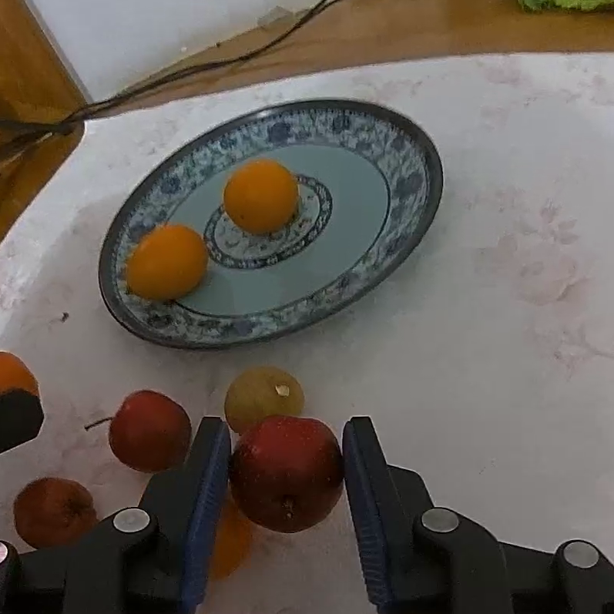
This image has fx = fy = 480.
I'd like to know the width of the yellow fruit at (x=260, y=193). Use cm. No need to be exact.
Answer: Close to 3 centimetres.
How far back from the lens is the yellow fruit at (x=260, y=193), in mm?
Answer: 208 millimetres.
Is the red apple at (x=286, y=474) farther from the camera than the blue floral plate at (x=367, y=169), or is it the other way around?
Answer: The blue floral plate, by depth.
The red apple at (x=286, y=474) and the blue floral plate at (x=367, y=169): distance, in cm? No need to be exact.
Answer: That's roughly 17 centimetres.
